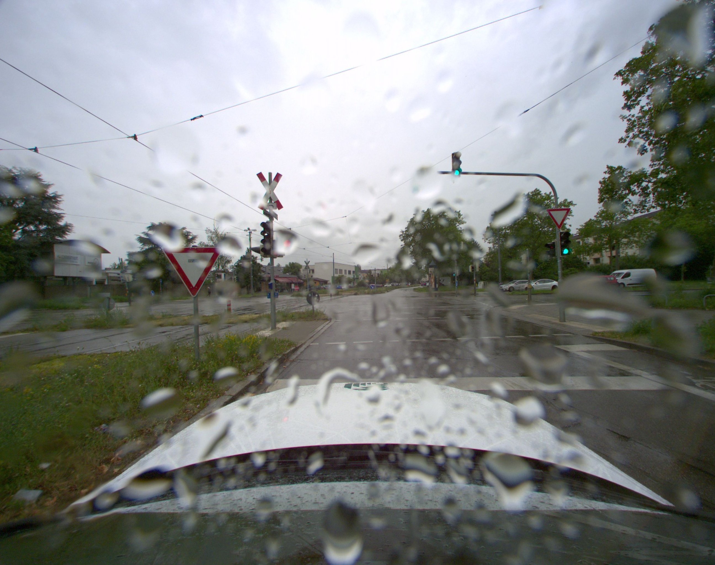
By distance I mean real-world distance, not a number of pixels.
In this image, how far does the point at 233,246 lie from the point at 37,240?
24109 mm

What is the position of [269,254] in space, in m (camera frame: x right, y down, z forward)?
(-3.06, -0.87, 8.80)

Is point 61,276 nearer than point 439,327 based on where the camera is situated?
No

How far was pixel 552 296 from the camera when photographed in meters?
20.8

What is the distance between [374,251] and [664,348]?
3143cm

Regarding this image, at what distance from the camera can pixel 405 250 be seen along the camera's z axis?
5279cm

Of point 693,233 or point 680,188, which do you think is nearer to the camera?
point 680,188

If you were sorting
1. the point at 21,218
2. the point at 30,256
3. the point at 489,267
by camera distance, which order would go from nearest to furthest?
the point at 21,218
the point at 30,256
the point at 489,267

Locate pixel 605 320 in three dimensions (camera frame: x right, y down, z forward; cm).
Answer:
(810, 129, 891)

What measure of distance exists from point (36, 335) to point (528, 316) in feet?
58.6

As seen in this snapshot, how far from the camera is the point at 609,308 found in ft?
37.7

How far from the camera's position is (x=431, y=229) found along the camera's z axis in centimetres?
4970

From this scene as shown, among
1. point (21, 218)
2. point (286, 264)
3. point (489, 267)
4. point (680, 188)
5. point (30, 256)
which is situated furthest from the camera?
point (489, 267)

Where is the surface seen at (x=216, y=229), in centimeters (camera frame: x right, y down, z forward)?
(-2602, -907, 4762)

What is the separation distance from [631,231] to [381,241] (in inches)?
1350

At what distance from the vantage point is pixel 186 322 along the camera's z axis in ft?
35.9

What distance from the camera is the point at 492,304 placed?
54.3ft

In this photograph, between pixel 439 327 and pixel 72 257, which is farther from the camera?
pixel 72 257

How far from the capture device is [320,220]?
9.36 meters

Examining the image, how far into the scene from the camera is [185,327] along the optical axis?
1075 cm

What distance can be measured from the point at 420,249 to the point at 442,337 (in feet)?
143

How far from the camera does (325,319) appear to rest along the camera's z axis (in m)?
10.9

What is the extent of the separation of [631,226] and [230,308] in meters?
49.7
